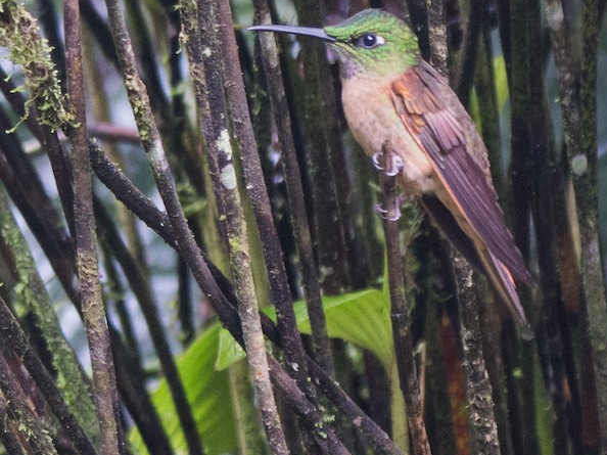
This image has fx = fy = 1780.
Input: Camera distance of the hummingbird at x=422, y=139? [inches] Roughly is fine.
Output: ~21 inches.
